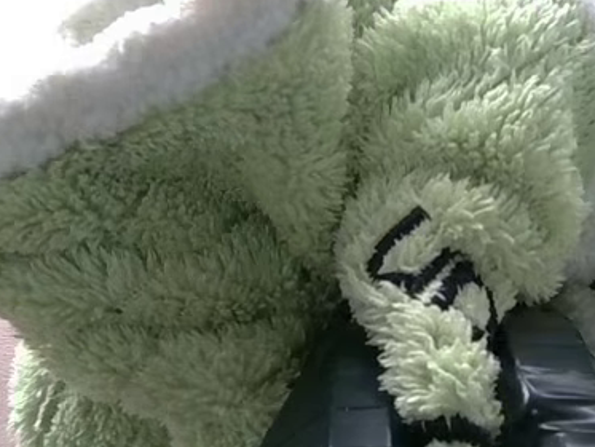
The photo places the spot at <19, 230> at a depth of 6.8 centimeters.
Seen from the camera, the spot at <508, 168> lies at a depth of 6.9 centimeters.
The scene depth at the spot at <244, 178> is 7.4 centimeters.
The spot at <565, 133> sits 7.0 centimeters from the camera.
